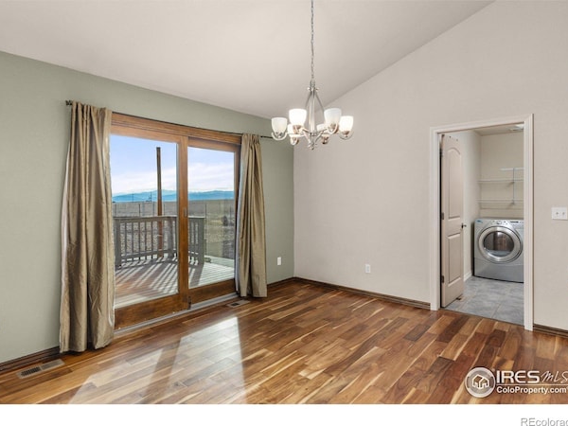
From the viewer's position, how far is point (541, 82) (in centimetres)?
327

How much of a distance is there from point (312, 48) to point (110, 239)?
268 cm

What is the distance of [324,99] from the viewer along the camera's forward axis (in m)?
4.71

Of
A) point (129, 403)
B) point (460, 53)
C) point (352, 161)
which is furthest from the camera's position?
point (352, 161)

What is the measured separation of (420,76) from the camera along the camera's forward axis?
4.01m

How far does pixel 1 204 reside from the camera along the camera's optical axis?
2.55 meters

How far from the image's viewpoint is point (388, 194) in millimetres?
4325

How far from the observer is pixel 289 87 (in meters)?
4.17

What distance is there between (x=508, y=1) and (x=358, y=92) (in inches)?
69.2

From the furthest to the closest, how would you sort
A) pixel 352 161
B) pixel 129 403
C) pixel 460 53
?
pixel 352 161
pixel 460 53
pixel 129 403

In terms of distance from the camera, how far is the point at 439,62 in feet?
12.7

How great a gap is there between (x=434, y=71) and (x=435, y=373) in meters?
3.20

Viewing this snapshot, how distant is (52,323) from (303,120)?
267 cm

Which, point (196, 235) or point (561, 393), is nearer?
point (561, 393)

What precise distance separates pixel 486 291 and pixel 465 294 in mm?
407

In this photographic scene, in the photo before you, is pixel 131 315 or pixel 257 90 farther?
pixel 257 90

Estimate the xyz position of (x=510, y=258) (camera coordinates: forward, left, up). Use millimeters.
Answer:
(5257, -3492, -707)

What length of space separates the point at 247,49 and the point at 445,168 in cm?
262

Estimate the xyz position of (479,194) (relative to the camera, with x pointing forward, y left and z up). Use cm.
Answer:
(622, -356, 34)

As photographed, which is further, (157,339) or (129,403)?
(157,339)

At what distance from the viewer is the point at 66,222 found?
9.24 ft

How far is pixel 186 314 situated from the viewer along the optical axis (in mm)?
3798

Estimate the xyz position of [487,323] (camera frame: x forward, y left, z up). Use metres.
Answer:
(3.57, -2.12, -1.15)
